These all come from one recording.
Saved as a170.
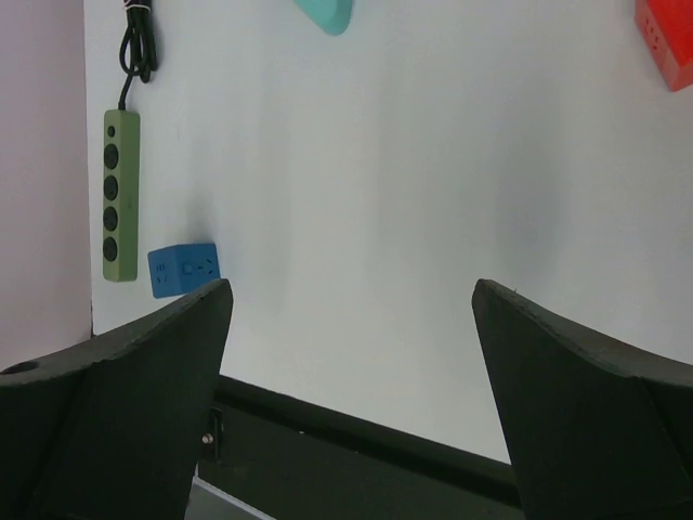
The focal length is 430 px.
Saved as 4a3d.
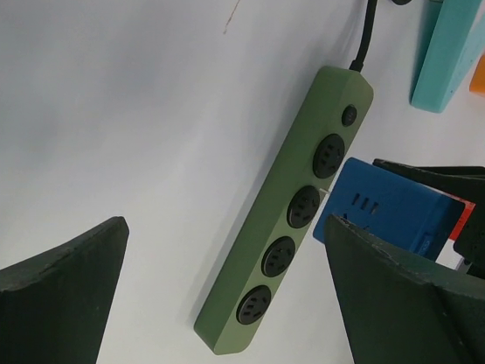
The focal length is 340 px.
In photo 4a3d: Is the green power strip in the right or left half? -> Right
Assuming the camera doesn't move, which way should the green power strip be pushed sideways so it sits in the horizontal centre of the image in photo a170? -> Right
